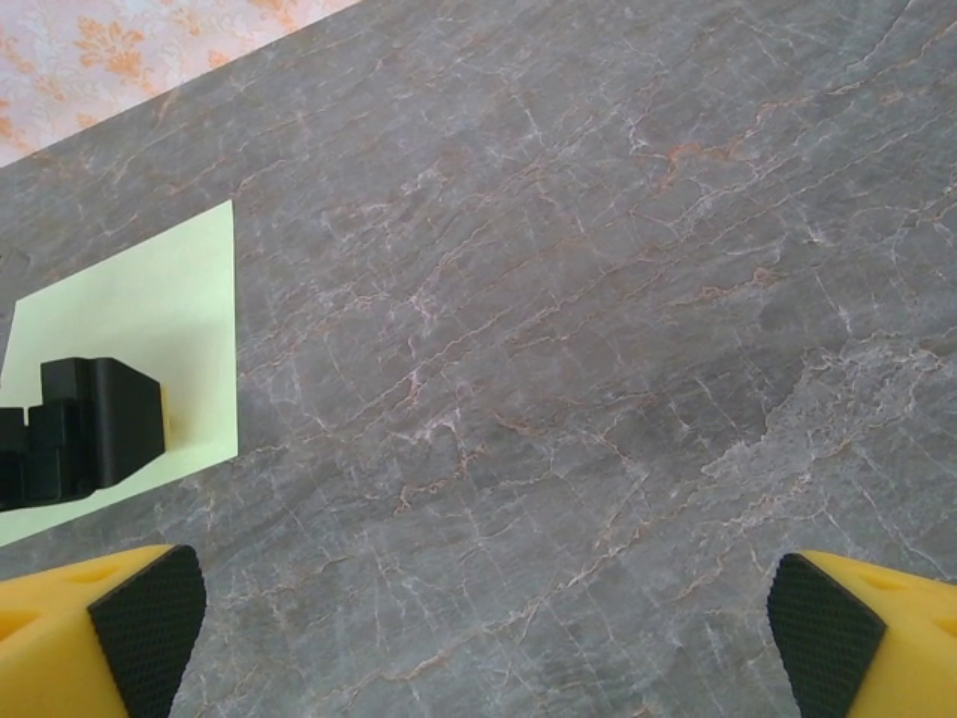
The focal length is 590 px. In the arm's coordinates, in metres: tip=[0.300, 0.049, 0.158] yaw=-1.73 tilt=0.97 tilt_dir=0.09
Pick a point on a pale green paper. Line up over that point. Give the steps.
Pale green paper: at (154, 307)
Spot straight below the gripper: (622, 619)
Offset right in the image: about -0.278 m
Offset up in the image: about 0.188 m
Image right, in the arm's axes = (cos(yaw), sin(yaw)) = (cos(-1.73), sin(-1.73)) = (-0.159, -0.987)
Image up, in the arm's axes = (-sin(yaw), cos(yaw)) = (0.987, -0.159)
Move = offset right * image right + offset up * image up = -0.278 * (-0.159, -0.987) + 0.188 * (0.987, -0.159) = (0.230, 0.244) m
Goal = tip + move = (0.300, 0.049) + (0.230, 0.244) = (0.530, 0.293) m
Length of the move = sqrt(0.230^2 + 0.244^2) = 0.335 m
Lined up before moving (within 0.02 m)? 0.335 >= 0.02, so no
